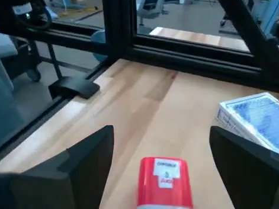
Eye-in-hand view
Q1. How far apart are the fingertips and the small red tube seen at (163,180), in millimetres? Tell me briefly.
A1. Around 27mm to the small red tube seen at (163,180).

Q2. How much reach is still needed along the approach axis to get level with the blue card box seen at (274,127), in millimetres? Tell me briefly.
A2. Something like 56mm.

Q3. Would you need to slide right to line up with the blue card box seen at (274,127)?
A3. yes

